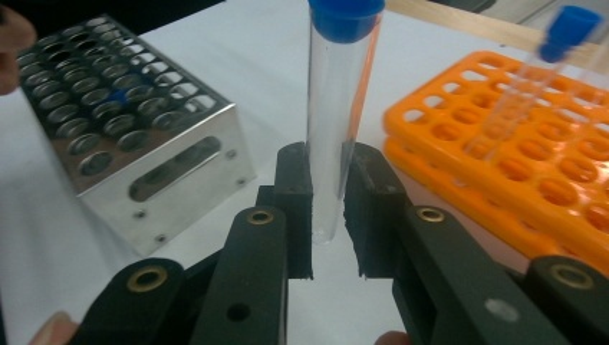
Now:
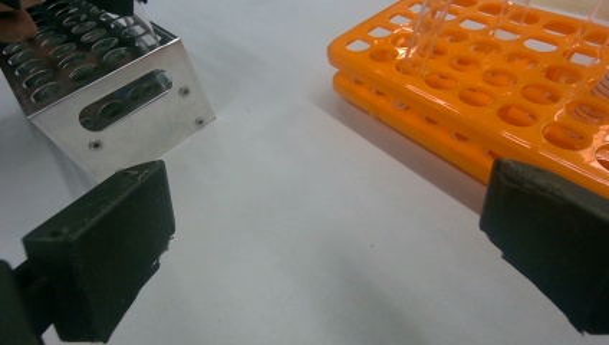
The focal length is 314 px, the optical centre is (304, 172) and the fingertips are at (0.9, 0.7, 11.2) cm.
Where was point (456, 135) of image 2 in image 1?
[523, 223]
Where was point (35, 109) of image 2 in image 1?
[86, 186]
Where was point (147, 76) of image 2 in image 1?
[197, 142]
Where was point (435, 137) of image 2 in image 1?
[502, 223]
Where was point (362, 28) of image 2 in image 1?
[419, 96]
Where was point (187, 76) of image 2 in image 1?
[236, 140]
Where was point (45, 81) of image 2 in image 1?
[92, 148]
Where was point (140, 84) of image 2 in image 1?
[188, 147]
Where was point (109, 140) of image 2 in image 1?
[154, 208]
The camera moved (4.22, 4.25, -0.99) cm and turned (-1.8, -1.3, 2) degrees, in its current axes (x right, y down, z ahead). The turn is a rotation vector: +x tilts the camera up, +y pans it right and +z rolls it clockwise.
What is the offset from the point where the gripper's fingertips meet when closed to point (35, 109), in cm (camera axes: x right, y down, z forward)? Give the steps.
Same point in image 1: (86, 186)
Lens distortion: small
Corrected for the turn = (86, 186) rotated by (1.8, 1.3, -2) degrees = (97, 183)
Parallax in y = 183 - 109 = 74 px
Pixels from centre = 183 - 172 = 11 px
Depth = (focal length * move down - pixels from centre * move ahead) / parallax = (314 * 4.25 - 11 * (-0.99)) / 74 = (1334.5 - (-10.89)) / 74 = 1345.39 / 74 = 18.2 cm
Right of the camera: about -15.8 cm
Down from the camera: about -3.6 cm
Offset = (right, down, depth) - fingertips = (-15.8, -3.6, 18.2) - (0.9, 0.7, 11.2) = (-16.7, -4.3, 7.0) cm
Between the fingers? no
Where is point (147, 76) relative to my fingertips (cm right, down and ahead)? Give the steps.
Same point in image 1: (197, 142)
Lens distortion: small
Corrected for the turn = (197, 142) rotated by (1.8, 1.3, -2) degrees = (203, 136)
Parallax in y = 136 - 76 = 60 px
Pixels from centre = 136 - 172 = -36 px
Depth = (focal length * move down - pixels from centre * move ahead) / parallax = (314 * 4.25 - (-36) * (-0.99)) / 60 = (1334.5 - 35.64) / 60 = 1298.86 / 60 = 21.6 cm
Right of the camera: about -11.0 cm
Down from the camera: about -6.6 cm
Offset = (right, down, depth) - fingertips = (-11.0, -6.6, 21.6) - (0.9, 0.7, 11.2) = (-11.9, -7.3, 10.4) cm
Between the fingers? no
